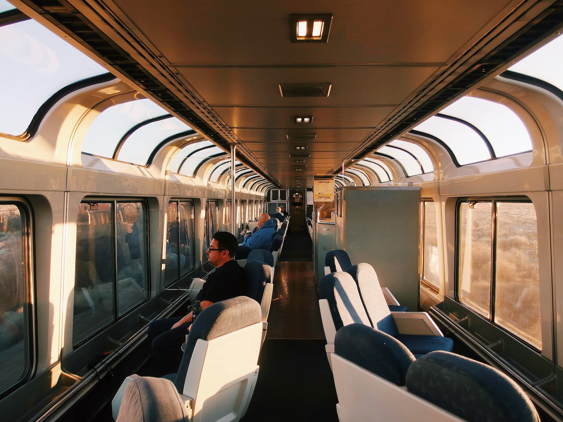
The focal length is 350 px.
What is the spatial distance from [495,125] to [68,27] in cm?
442

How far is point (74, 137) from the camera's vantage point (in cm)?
338

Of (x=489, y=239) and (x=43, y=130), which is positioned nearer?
(x=43, y=130)

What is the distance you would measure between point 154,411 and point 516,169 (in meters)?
3.89

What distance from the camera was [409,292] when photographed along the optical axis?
5547 mm

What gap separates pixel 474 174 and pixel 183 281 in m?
5.92

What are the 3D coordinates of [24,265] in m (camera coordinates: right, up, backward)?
(-2.21, -0.47, -3.05)

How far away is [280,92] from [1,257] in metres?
2.59

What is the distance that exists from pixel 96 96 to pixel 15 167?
1026 mm

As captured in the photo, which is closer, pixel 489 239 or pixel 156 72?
pixel 156 72

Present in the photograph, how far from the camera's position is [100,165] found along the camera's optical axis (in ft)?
13.3

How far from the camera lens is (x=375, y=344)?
1743 mm

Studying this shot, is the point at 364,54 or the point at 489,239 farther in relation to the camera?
the point at 489,239

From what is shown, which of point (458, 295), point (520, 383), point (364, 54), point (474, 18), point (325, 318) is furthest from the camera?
point (458, 295)

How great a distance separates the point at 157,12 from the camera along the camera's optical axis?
1614 millimetres

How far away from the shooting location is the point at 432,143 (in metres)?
5.87

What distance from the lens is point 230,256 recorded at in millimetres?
3844

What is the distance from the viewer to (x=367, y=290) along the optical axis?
3629 mm

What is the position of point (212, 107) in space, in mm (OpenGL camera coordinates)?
(-656, 981, -3355)

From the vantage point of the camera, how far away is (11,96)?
8.77 feet

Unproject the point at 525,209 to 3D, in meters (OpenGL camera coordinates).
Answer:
(2.74, 0.01, -3.99)

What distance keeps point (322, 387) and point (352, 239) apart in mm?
2446

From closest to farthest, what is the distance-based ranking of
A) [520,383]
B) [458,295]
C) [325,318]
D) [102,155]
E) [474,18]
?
[474,18], [325,318], [520,383], [102,155], [458,295]
